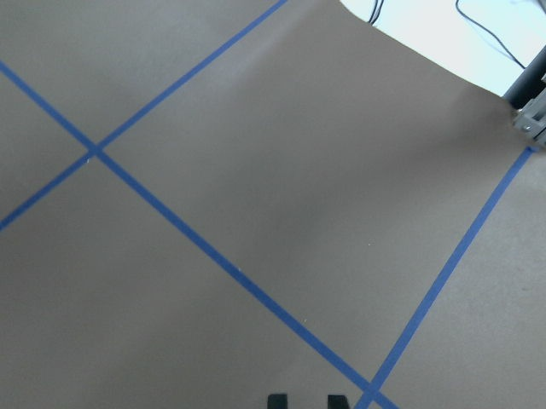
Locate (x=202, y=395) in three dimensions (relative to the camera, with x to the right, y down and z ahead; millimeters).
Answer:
(-65, 178, 363)

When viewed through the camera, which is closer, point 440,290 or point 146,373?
point 146,373

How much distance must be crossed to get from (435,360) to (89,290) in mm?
352

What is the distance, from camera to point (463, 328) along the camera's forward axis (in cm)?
39.8

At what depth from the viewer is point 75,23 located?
0.557 metres

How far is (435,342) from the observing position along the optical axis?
391 millimetres

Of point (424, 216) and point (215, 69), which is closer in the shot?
point (424, 216)

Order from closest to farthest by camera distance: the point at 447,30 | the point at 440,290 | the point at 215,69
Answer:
the point at 440,290 < the point at 215,69 < the point at 447,30

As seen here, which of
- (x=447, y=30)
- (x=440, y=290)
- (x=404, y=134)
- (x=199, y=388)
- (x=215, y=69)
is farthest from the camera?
(x=447, y=30)

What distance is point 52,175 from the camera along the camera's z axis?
0.454 meters

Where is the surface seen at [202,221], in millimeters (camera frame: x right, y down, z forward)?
(-78, 21, 436)

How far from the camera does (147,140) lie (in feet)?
1.571

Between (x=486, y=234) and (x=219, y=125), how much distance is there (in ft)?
1.110

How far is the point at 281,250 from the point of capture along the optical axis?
42.6 cm

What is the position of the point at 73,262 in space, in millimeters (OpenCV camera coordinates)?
(-209, 62, 412)

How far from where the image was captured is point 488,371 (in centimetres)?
38.1

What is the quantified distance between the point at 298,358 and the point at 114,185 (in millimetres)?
277

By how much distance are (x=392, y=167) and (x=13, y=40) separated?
537 millimetres

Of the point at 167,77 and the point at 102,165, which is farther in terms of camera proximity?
the point at 167,77

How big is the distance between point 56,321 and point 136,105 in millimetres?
270

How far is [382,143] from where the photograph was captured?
49.0 centimetres

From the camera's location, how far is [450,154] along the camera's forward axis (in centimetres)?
48.6

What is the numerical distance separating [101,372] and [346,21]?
0.546 m
